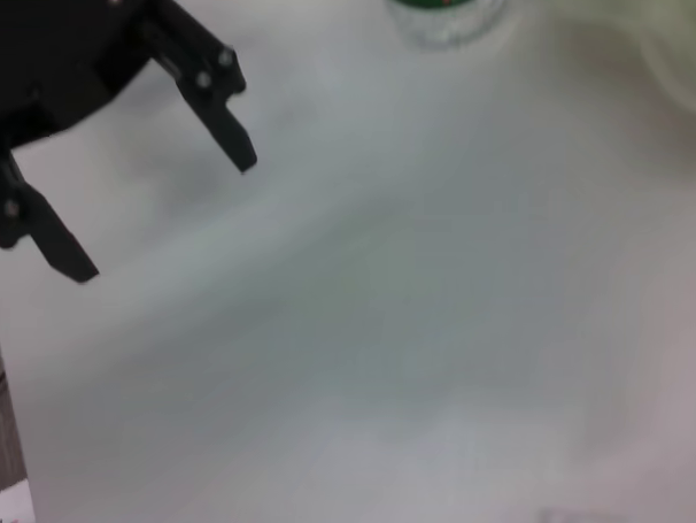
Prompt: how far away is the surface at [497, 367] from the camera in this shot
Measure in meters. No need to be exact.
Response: 0.28 meters or so.

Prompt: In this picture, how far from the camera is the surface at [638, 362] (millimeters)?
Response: 264 millimeters.

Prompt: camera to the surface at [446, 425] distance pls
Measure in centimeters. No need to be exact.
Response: It's about 27 centimeters away.

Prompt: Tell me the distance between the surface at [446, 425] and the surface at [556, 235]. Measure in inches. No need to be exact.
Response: About 4 inches.

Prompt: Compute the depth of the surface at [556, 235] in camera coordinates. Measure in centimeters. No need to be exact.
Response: Somewhere near 29 centimeters.

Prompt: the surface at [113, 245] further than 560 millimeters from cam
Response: No.

